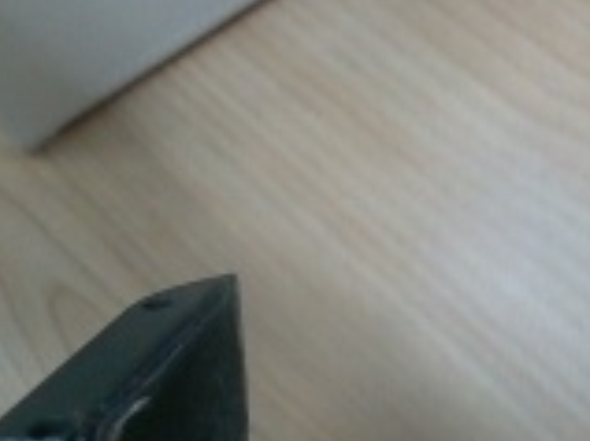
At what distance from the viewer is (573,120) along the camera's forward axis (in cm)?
18.8

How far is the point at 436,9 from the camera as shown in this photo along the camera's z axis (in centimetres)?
21.8

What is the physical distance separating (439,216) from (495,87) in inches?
1.59

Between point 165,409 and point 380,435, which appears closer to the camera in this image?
point 165,409

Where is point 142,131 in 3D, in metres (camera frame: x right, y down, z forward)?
(-0.036, -0.022, 0.215)

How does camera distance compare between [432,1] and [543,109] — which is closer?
[543,109]

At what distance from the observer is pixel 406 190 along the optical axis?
188 millimetres

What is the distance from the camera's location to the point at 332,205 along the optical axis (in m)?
0.190

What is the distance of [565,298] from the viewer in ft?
0.536

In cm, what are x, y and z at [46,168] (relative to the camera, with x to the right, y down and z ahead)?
(-5.8, -1.2, 21.6)

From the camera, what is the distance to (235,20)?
9.07 inches

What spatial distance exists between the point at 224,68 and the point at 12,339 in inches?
3.31

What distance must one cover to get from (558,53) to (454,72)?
0.088ft

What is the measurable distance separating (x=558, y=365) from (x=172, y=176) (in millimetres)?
103

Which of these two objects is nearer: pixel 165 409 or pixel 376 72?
pixel 165 409

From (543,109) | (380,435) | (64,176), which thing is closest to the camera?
(380,435)

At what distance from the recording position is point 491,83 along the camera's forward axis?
0.654ft

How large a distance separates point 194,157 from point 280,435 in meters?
0.076

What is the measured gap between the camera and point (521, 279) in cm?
16.8

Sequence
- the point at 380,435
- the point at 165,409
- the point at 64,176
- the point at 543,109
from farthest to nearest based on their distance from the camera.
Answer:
1. the point at 64,176
2. the point at 543,109
3. the point at 380,435
4. the point at 165,409

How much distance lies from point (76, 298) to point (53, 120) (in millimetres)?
49

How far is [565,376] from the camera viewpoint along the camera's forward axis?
154 millimetres

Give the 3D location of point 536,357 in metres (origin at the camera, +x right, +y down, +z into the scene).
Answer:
(0.049, 0.028, 0.158)
